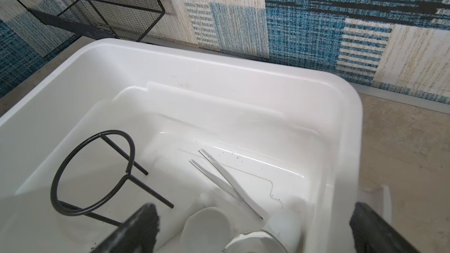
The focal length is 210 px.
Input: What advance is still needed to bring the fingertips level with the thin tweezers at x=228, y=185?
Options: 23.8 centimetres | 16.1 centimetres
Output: 16.1 centimetres
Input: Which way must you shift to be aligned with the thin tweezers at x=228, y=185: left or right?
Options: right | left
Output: left
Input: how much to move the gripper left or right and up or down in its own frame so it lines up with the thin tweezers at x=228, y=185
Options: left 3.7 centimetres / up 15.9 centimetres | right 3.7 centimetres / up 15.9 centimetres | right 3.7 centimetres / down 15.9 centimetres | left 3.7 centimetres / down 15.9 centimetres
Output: left 3.7 centimetres / down 15.9 centimetres
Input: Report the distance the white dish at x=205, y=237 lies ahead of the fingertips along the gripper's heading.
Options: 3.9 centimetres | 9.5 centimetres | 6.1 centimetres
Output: 9.5 centimetres
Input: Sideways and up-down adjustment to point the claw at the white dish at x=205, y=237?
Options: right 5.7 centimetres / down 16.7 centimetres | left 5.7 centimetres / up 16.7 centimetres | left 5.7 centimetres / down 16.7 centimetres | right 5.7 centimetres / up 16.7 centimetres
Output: left 5.7 centimetres / down 16.7 centimetres
